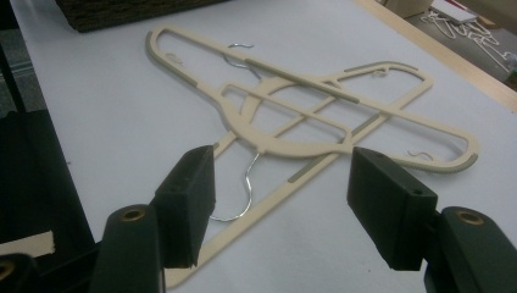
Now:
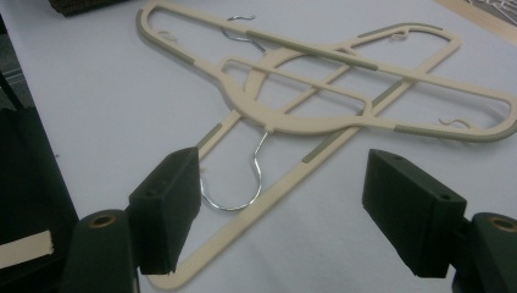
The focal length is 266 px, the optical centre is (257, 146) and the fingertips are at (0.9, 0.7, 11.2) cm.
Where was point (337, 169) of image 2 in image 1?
[318, 190]
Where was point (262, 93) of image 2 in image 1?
[256, 117]
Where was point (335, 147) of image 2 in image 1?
[317, 170]
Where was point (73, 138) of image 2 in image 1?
[85, 147]
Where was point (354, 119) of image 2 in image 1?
[335, 146]
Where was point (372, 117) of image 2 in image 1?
[351, 146]
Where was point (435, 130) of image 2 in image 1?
[404, 160]
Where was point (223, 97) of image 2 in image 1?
[222, 118]
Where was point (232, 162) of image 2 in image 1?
[226, 179]
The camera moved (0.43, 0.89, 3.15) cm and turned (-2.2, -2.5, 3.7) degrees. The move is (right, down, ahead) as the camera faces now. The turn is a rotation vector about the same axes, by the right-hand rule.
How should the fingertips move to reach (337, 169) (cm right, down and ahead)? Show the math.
Same point in image 1: (318, 190)
Lens distortion: small
With the camera's turn undone = (318, 190) rotated by (2.2, 2.5, -3.7) degrees = (332, 176)
Parallax in y = 176 - 169 = 7 px, too small to triangulate
Depth ~ 22.0 cm
Right of the camera = (x - centre x) * depth / focal length = (337 - 257) * 22.0 / 266 = 6.6 cm
Down from the camera = (y - centre y) * depth / focal length = (169 - 146) * 22.0 / 266 = 1.9 cm
From the fingertips = (right, down, depth) - fingertips = (6.6, 1.9, 22.0) - (0.9, 0.7, 11.2) = (5.7, 1.2, 10.8) cm
Would the fingertips close on that exact spot? no
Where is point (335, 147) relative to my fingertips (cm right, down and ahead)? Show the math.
Same point in image 1: (317, 170)
Lens distortion: small
With the camera's turn undone = (317, 170) rotated by (2.2, 2.5, -3.7) degrees = (330, 156)
Parallax in y = 156 - 147 = 9 px, too small to triangulate
Depth ~ 22.7 cm
Right of the camera = (x - centre x) * depth / focal length = (335 - 257) * 22.7 / 266 = 6.7 cm
Down from the camera = (y - centre y) * depth / focal length = (147 - 146) * 22.7 / 266 = 0.1 cm
From the fingertips = (right, down, depth) - fingertips = (6.7, 0.1, 22.7) - (0.9, 0.7, 11.2) = (5.8, -0.6, 11.5) cm
Would the fingertips close on that exact spot? no
